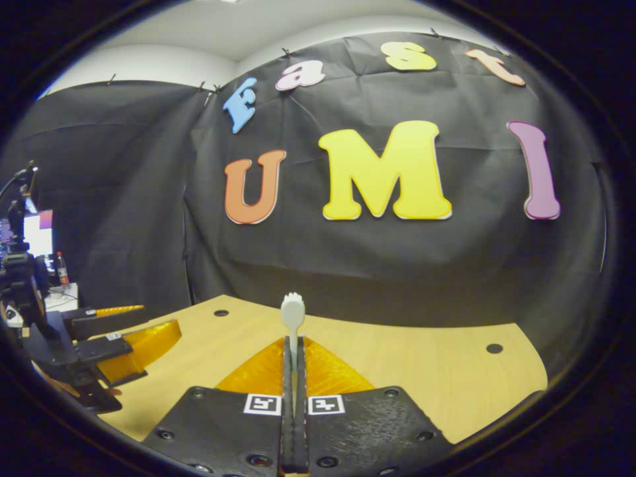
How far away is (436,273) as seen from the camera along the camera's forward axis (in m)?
0.487

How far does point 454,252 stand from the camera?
0.459 m

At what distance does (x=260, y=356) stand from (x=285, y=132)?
818mm

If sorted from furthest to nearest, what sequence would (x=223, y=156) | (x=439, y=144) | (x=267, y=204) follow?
(x=223, y=156) → (x=267, y=204) → (x=439, y=144)

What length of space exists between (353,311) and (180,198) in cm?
101.7

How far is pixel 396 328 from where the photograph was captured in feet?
1.796

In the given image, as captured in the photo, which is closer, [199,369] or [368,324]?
[199,369]

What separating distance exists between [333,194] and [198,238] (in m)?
0.694

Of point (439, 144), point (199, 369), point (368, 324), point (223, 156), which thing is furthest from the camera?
point (223, 156)

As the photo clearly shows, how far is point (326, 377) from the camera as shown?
3.48 inches

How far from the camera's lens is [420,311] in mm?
517

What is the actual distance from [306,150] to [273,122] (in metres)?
0.247

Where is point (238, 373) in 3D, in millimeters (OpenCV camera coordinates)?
(-40, 81, 85)

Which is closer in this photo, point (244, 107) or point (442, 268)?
point (442, 268)

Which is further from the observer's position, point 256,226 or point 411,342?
point 256,226

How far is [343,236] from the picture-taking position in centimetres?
60.6

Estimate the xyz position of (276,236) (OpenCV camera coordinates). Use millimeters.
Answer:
(-140, -9, 711)

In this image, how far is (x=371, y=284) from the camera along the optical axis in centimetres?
57.1

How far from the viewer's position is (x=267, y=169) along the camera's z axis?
741 mm

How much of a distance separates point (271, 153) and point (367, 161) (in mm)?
376

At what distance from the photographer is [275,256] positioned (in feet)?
2.319

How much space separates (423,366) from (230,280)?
0.784 m

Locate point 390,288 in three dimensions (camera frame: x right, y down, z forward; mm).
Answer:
(203, 154, 549)
